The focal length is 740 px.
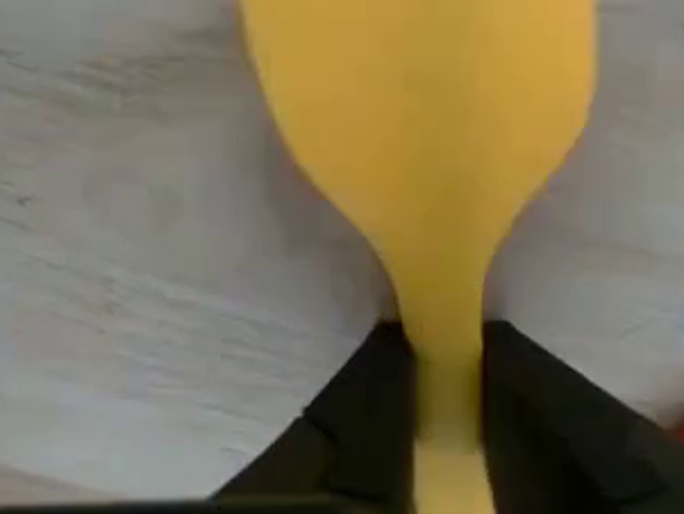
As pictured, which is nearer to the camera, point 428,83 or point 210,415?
point 428,83

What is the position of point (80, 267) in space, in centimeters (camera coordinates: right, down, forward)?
(-3.4, 0.1, 9.8)

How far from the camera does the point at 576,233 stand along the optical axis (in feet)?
0.29

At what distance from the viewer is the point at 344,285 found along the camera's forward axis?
9.6cm

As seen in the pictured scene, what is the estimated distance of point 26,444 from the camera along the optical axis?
11.2 cm

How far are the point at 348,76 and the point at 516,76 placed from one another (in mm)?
19

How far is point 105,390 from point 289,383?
0.03 metres

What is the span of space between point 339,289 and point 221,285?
0.01 m

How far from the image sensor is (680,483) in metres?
0.06

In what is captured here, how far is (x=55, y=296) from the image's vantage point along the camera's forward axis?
0.329 feet

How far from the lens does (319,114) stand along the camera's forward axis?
8.5cm

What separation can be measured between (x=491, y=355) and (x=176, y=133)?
1.86 inches

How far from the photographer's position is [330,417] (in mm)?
75

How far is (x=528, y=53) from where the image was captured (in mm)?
80

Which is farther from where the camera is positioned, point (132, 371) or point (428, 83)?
point (132, 371)

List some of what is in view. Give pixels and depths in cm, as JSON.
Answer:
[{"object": "yellow spatula", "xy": [412, 51], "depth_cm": 8.2}, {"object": "blade", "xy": [412, 5], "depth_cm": 8.0}]

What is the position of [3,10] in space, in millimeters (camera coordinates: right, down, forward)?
(-39, -28, 84)
